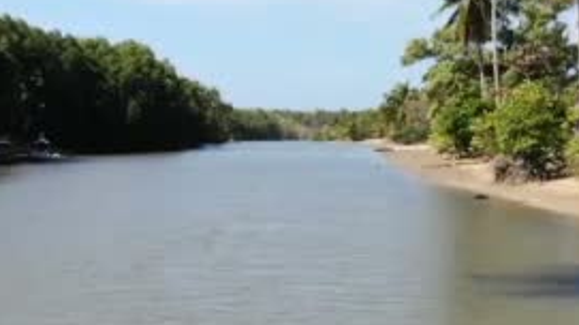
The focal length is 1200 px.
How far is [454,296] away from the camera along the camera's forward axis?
2040 cm

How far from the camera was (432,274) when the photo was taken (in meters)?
23.4

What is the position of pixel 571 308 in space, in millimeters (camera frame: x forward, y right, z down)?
(18771, 4458, 2316)

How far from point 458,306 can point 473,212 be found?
22441mm

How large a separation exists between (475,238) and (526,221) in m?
6.54

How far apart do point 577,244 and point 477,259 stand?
171 inches

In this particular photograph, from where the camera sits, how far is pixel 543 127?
52.3m

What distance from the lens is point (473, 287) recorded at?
849 inches

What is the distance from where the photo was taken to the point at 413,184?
62.3 m

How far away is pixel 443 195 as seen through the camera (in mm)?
52228

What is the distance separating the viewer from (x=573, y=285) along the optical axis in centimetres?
2165

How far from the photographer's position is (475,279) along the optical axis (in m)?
22.8

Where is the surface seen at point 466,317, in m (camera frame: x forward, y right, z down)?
(18.04, 2.68, 2.34)

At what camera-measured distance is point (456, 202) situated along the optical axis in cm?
4760

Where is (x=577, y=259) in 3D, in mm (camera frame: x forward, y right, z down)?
(26115, 6345, 2141)
